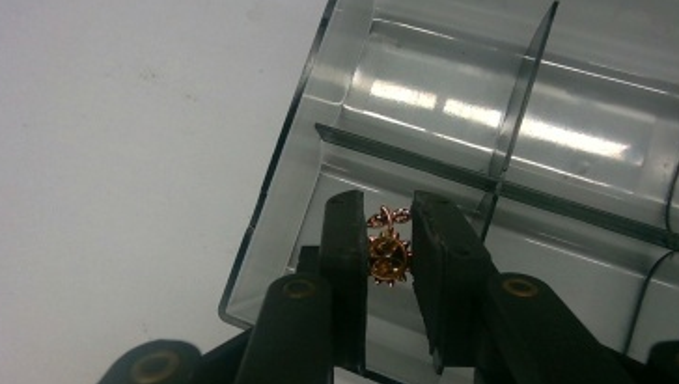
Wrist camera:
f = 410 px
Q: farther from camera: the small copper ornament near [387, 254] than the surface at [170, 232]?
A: no
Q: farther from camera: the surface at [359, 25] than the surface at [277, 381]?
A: yes
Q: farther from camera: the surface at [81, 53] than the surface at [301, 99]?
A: yes
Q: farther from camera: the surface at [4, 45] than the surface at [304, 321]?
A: yes
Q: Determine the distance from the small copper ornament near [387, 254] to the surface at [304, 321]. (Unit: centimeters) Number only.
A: 3.7
